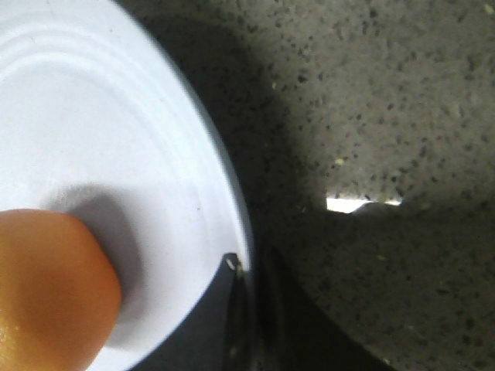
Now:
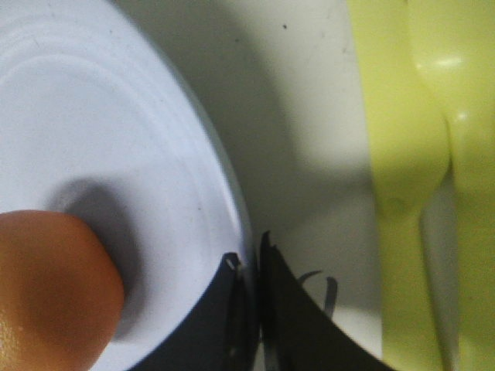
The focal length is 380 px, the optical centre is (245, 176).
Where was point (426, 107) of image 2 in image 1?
out of view
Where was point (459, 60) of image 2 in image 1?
out of view
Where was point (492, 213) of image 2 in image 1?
out of view
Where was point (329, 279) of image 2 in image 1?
out of view
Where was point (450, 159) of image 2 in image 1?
out of view
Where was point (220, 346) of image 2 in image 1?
on the gripper
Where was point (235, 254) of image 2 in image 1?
on the gripper
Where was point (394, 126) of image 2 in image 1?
out of view
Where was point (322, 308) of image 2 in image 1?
out of view
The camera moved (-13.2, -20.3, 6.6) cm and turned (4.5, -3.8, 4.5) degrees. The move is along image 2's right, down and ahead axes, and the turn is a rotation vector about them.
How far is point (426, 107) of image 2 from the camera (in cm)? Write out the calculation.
In image 1: out of view, so can't triangulate
Depth ≈ 11.1 cm
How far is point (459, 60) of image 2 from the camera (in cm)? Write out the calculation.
In image 1: out of view, so can't triangulate
Depth ≈ 10.4 cm
